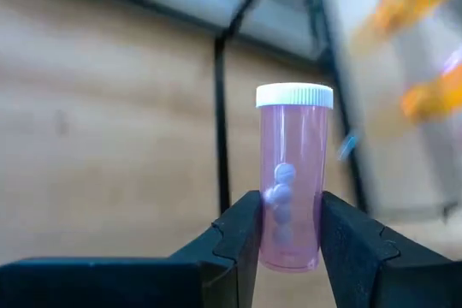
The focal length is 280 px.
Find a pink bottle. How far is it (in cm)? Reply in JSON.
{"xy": [295, 103], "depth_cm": 9.3}
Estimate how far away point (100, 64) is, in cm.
21.8
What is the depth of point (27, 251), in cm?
16.3
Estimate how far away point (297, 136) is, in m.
0.095
